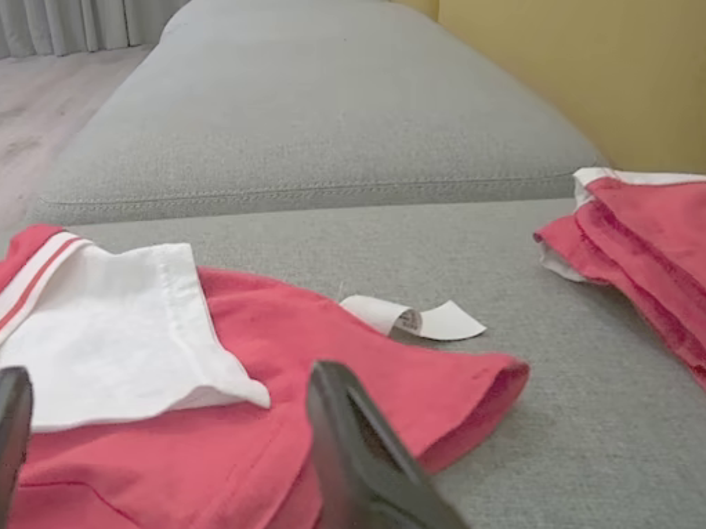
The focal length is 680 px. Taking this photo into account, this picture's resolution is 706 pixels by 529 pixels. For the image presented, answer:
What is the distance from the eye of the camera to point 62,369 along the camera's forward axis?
22.6cm

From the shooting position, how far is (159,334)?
259 millimetres

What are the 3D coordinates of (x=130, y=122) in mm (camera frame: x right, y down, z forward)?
(-241, -160, 736)

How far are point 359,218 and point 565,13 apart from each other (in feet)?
1.75

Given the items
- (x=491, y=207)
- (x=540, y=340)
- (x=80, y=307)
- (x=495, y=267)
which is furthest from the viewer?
(x=491, y=207)

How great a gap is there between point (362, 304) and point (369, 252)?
9.4 cm

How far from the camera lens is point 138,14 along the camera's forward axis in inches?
136.56

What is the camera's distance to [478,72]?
2.892 ft

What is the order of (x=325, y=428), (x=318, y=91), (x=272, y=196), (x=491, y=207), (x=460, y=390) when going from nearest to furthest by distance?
1. (x=325, y=428)
2. (x=460, y=390)
3. (x=491, y=207)
4. (x=272, y=196)
5. (x=318, y=91)

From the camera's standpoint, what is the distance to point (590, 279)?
0.33 m

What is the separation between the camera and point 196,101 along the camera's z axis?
773 mm

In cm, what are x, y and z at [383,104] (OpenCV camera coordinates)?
(2.6, -15.9, 73.1)

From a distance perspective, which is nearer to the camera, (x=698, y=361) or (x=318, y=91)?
(x=698, y=361)

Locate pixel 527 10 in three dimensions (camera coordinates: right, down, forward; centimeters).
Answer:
(21.2, -32.3, 99.4)

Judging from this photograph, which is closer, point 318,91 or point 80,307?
point 80,307

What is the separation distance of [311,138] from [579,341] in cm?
40.5

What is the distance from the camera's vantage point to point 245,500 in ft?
0.58

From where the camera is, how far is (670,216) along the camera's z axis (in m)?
0.33

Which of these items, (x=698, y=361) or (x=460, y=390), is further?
(x=698, y=361)

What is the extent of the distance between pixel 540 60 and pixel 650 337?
2.232 feet

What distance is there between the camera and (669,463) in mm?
246

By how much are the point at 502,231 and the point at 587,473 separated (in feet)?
0.66

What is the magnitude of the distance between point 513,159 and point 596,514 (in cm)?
45.6
